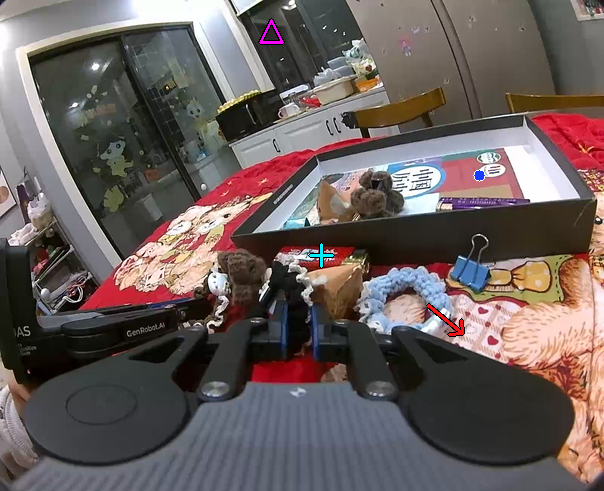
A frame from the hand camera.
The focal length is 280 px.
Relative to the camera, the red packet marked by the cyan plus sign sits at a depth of 218 millimeters.
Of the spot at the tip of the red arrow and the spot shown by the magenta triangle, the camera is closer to the spot at the tip of the red arrow.
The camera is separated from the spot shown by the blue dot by 245 millimeters.
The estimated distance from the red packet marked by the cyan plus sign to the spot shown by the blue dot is 192 millimeters.
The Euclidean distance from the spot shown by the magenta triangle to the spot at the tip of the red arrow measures 2704 millimeters.
